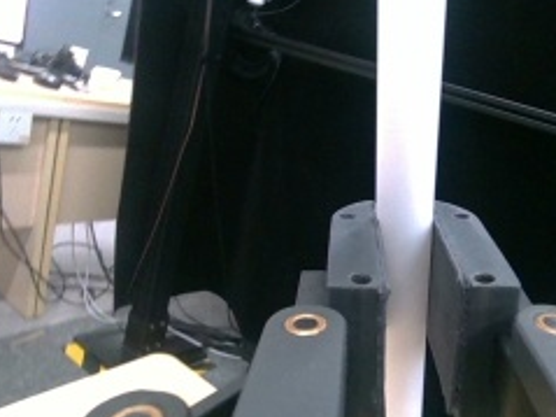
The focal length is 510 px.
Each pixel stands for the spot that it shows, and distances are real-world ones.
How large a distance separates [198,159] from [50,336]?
0.726m

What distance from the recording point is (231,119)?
153.2cm

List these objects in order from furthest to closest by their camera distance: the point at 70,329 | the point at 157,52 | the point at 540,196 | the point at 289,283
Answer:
the point at 70,329, the point at 289,283, the point at 157,52, the point at 540,196

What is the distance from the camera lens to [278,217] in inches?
60.45

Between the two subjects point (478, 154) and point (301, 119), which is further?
point (301, 119)

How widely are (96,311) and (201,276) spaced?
0.410 m

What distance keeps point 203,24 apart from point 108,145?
54.0cm

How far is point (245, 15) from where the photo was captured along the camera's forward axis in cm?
144.4

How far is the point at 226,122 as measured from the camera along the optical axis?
5.026 feet

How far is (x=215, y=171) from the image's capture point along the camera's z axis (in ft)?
5.170

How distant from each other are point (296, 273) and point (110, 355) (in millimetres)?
610

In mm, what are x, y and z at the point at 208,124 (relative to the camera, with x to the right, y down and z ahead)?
(-194, -239, 1491)

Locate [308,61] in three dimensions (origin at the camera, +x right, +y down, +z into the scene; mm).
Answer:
(87, -404, 1402)

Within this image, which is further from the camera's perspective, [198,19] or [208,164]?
[208,164]

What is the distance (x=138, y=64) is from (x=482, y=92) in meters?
0.854

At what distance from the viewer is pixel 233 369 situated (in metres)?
1.731

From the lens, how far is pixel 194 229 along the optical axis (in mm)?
1651

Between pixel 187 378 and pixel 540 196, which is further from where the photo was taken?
pixel 540 196

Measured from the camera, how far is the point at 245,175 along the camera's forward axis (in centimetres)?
159.9

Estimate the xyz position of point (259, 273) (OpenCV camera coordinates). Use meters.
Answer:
(-0.053, 0.205, 1.606)

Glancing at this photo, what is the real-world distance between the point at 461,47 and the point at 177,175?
83.9 centimetres

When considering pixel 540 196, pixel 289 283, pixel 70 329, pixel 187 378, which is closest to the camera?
pixel 187 378

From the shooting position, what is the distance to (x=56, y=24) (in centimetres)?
442.5
